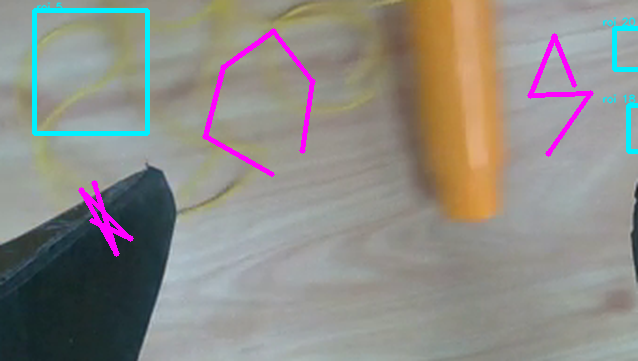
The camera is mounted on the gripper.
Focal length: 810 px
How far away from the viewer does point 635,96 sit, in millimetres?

Looks like 346 mm.

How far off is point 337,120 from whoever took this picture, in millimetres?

Depth: 334 mm.

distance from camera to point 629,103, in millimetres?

It's about 347 mm away.

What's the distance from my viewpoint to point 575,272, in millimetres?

It's about 366 mm away.

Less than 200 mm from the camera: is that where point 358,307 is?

No.

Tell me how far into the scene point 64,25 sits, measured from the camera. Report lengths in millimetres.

I'd estimate 312 mm.

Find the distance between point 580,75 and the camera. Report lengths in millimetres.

Roughly 341 mm.

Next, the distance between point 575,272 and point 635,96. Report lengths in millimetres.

It's about 85 mm.

